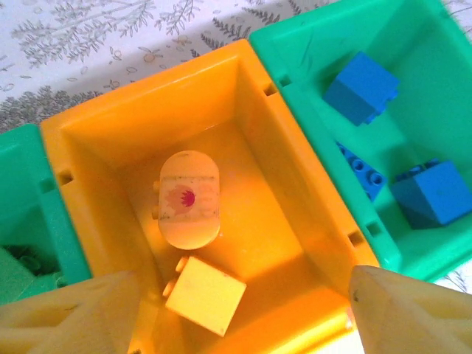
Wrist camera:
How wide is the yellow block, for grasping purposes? 38 mm
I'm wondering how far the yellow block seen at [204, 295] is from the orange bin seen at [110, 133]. 109 mm
